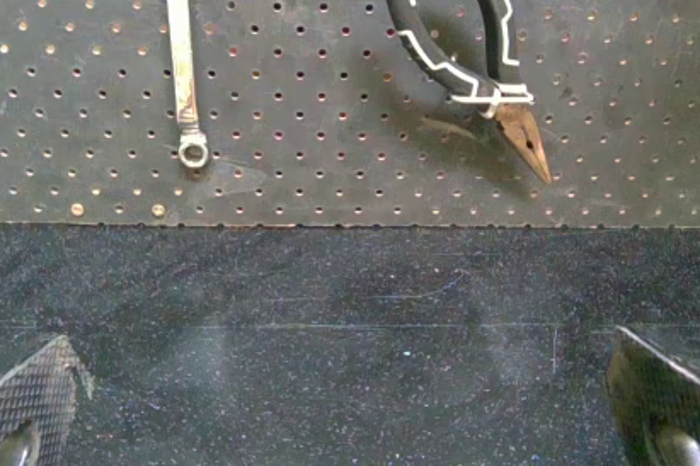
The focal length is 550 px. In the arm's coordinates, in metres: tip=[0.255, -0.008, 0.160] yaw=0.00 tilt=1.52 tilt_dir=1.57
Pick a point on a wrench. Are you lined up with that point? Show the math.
Wrench: pixel (177, 9)
Spot straight below the gripper: below the image
Error right in the image: about -0.098 m
Error up in the image: about 0.234 m
Image right, in the arm's axes = (cos(yaw), sin(yaw)) = (cos(0.00), sin(0.00)) = (1.000, 0.000)
Image up, in the arm's axes = (-sin(yaw), cos(yaw)) = (0.000, 1.000)
Move = error right * image right + error up * image up = -0.098 * (1.000, 0.000) + 0.234 * (0.000, 1.000) = (-0.098, 0.234) m
Target = tip + move = (0.255, -0.008) + (-0.098, 0.234) = (0.157, 0.226) m
Distance to move = sqrt((-0.098)^2 + 0.234^2) = 0.254 m
Lined up (within 0.02 m)? 0.254 >= 0.02, so no
